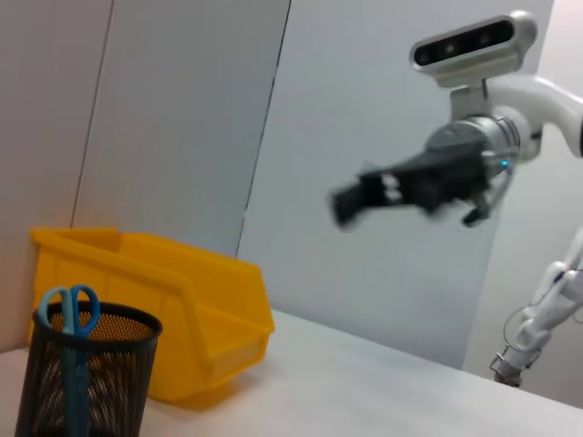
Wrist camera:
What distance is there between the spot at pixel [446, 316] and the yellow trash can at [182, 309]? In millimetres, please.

Somewhere around 509 mm.

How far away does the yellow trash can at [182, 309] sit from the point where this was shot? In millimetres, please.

483 mm or so.

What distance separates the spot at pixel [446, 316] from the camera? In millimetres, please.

Estimated at 858 mm.

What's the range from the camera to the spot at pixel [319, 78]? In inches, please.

36.2 in or so.

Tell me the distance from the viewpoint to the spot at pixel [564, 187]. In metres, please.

About 2.374 m from the camera.

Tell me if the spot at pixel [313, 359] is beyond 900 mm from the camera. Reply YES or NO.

NO

